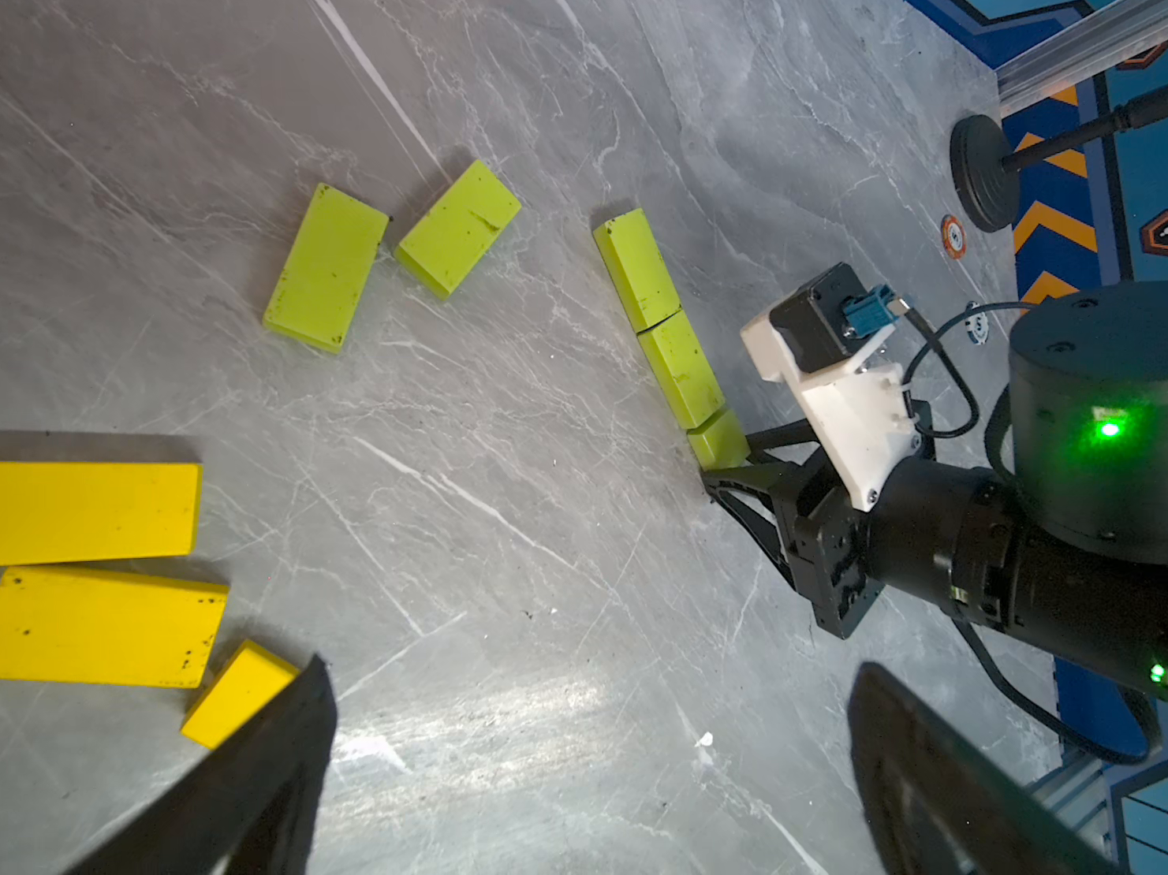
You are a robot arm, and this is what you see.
distance from camera to the green brick @ (626,242) (cm)? No need to be exact.
Answer: 30
Let me know the length of the lime-green block @ (453,236). (Unit: cm) No need to be exact.
Answer: 6
Distance between the lime-green block @ (453,236) and the green brick @ (626,242) please
(Unit: cm) No need to be exact.
Answer: 10
